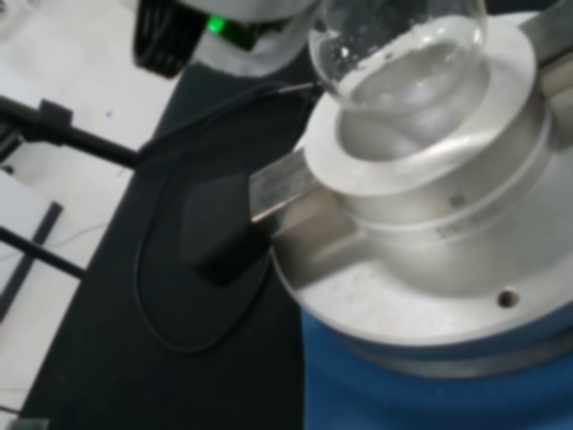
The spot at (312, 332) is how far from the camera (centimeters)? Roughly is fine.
about 23 centimeters
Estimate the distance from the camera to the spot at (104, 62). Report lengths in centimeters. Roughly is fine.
about 310 centimeters
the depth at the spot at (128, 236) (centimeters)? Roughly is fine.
about 47 centimeters
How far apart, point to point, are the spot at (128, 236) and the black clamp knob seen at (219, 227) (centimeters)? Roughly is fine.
about 30 centimeters
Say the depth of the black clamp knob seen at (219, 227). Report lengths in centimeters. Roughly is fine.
about 20 centimeters
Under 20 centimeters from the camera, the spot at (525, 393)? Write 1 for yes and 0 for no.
1
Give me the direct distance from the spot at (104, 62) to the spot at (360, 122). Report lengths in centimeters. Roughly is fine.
about 320 centimeters
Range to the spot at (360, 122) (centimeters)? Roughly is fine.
about 19 centimeters
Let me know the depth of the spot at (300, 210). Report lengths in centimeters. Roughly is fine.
about 19 centimeters
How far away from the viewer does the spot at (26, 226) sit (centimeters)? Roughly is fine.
about 238 centimeters
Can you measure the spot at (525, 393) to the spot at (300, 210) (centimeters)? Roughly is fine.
about 9 centimeters
